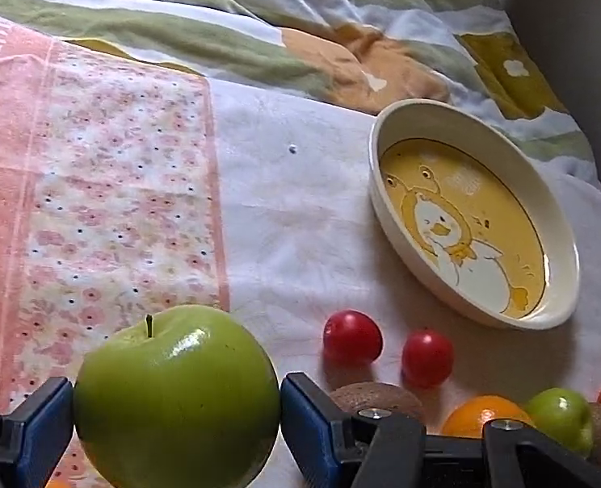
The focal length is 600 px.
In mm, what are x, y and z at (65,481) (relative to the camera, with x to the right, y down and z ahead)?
(-99, 104, 232)

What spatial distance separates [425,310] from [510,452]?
0.295 m

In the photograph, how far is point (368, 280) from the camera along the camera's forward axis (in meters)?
0.376

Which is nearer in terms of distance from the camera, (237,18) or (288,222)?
(288,222)

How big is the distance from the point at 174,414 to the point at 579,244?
49.4cm

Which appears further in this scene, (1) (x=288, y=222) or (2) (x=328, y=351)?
(1) (x=288, y=222)

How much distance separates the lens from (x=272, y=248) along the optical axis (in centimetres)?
35.7

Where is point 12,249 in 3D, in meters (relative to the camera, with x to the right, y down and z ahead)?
(-0.145, 0.003, 0.280)

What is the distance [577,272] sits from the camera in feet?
1.415

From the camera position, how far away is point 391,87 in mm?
838

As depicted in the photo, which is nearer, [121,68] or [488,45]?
[121,68]

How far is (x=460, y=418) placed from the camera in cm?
30.9

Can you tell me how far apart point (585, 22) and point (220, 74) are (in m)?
0.970

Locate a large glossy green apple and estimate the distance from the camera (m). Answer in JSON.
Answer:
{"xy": [178, 406], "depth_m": 0.126}

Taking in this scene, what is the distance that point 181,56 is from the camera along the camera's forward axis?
701 millimetres

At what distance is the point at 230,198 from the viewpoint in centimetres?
36.4

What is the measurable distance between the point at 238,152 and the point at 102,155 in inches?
3.62

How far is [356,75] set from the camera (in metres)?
0.812
